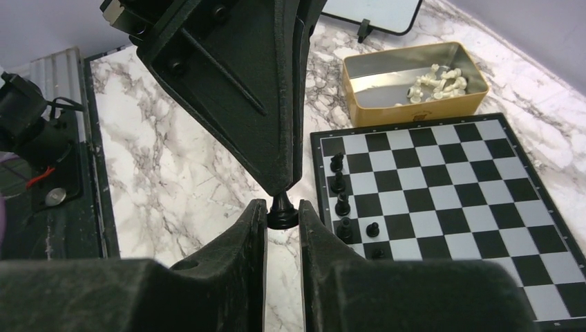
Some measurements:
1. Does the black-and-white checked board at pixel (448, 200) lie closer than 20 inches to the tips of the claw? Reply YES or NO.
YES.
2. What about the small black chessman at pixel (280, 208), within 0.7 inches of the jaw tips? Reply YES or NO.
YES.
